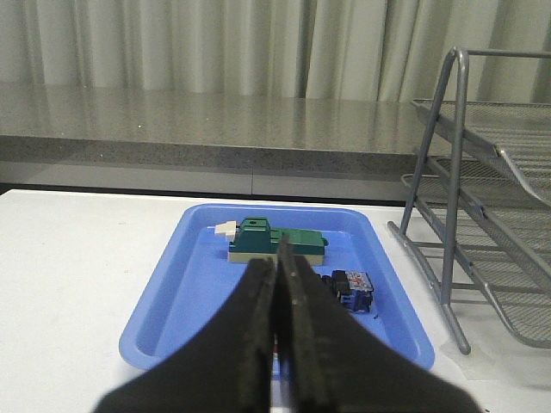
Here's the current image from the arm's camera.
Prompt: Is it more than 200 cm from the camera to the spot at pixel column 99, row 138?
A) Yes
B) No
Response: B

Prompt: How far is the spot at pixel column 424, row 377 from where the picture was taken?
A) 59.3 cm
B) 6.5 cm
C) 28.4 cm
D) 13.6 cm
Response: B

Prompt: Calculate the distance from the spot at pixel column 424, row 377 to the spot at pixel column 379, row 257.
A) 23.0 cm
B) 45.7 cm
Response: B

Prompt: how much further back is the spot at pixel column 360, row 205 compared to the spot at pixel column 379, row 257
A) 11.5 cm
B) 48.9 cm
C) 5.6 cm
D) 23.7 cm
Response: D

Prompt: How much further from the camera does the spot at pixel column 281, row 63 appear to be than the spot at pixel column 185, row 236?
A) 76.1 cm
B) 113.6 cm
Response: A

